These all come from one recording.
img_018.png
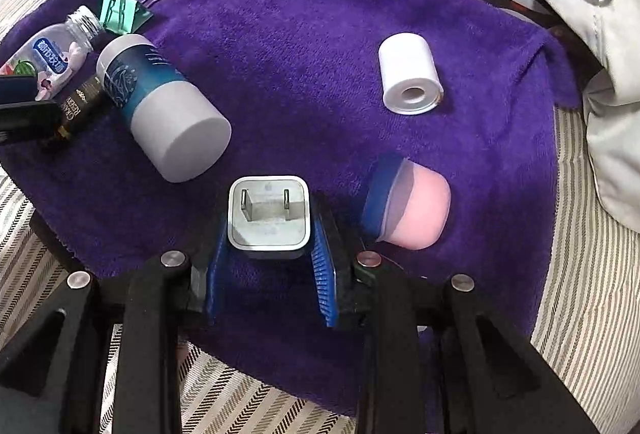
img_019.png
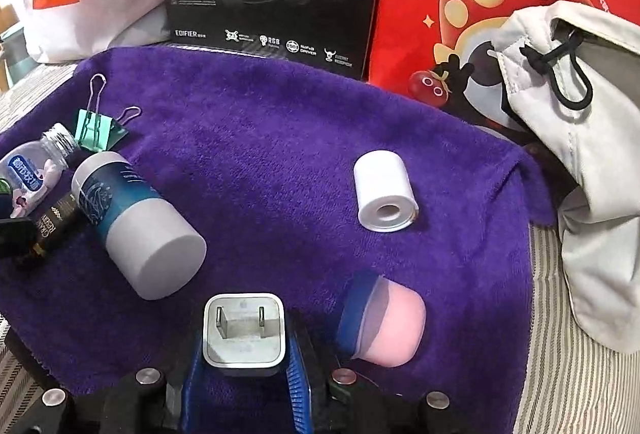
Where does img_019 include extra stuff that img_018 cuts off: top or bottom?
top

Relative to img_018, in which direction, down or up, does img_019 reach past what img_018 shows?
up

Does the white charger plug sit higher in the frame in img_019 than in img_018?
no

